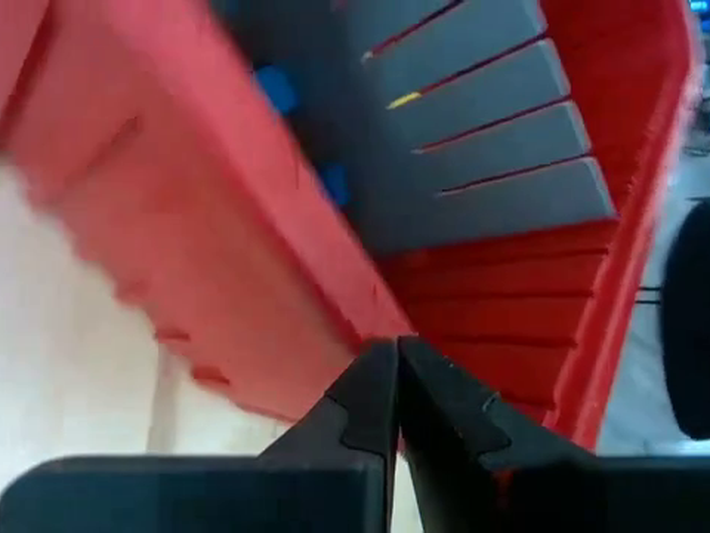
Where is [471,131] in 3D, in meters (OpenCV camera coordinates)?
(0.066, -0.077, 0.273)

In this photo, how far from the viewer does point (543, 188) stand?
27.3 cm

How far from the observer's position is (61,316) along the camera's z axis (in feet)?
0.80

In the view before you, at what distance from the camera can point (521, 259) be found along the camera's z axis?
0.934ft

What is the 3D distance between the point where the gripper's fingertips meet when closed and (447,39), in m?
0.20

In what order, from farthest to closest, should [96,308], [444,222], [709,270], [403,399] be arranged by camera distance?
[709,270]
[444,222]
[96,308]
[403,399]

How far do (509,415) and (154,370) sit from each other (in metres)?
0.25

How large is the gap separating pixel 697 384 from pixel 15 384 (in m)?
0.92

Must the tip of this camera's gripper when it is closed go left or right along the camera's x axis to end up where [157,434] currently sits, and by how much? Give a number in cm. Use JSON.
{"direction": "left", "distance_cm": 12.2}

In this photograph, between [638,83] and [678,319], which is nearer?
[638,83]

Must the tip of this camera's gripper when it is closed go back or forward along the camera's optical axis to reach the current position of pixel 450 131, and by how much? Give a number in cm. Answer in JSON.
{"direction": "forward", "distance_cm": 17.0}

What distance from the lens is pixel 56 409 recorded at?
9.34 inches

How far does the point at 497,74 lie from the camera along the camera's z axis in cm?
24.6

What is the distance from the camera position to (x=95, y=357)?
252mm

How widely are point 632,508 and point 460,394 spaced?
0.04 m

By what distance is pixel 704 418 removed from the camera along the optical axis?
77.9 centimetres

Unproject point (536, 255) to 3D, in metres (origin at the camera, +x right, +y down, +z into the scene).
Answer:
(0.105, -0.006, 0.279)

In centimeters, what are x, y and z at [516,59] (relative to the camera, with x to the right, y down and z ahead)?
(8.0, -10.2, 23.6)

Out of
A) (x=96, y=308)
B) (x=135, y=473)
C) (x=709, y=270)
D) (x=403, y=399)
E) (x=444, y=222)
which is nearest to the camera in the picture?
(x=135, y=473)

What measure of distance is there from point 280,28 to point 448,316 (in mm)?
197

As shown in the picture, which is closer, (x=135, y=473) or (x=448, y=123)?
(x=135, y=473)

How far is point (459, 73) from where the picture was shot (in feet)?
0.83

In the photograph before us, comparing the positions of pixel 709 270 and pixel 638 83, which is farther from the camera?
pixel 709 270

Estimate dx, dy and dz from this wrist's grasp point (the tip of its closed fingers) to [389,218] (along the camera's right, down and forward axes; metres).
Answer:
(0.015, -0.054, 0.231)

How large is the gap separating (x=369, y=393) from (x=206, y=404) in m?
0.24

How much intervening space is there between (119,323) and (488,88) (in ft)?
0.78

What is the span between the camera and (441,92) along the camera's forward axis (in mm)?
266
